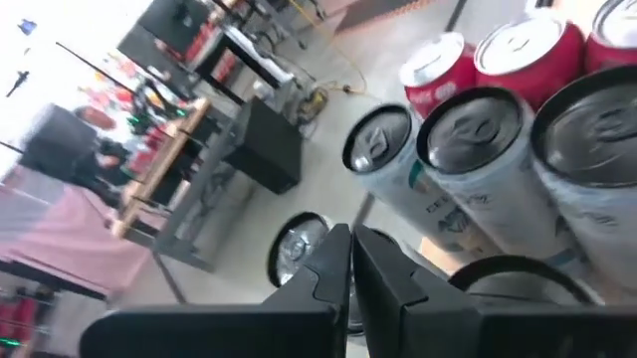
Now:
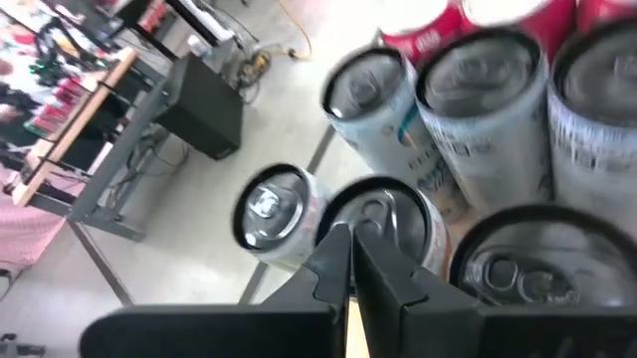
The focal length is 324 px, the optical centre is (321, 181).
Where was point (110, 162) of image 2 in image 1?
[187, 198]
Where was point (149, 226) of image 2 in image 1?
[219, 258]
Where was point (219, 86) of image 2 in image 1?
[280, 124]
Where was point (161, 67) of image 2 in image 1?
[230, 111]
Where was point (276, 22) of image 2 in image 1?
[332, 61]
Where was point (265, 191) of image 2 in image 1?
[294, 236]
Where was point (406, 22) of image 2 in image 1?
[424, 75]
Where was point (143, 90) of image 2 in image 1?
[215, 133]
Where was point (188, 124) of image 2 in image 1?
[253, 162]
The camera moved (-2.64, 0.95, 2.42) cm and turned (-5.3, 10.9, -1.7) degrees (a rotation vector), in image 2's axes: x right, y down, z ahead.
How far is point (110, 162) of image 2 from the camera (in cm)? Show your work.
In image 1: (187, 198)
Lens distortion: small
Corrected for the turn = (187, 198) rotated by (5.3, -10.9, 1.7) degrees = (108, 163)
Disparity in x = 108 - 110 = -2 px, too small to triangulate
Estimated depth ≈ 225.5 cm
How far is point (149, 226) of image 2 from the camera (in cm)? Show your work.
In image 1: (219, 258)
Lens distortion: small
Corrected for the turn = (219, 258) rotated by (5.3, -10.9, 1.7) degrees = (147, 228)
Disparity in x = 147 - 149 = -2 px, too small to triangulate
Estimated depth ≈ 254.7 cm
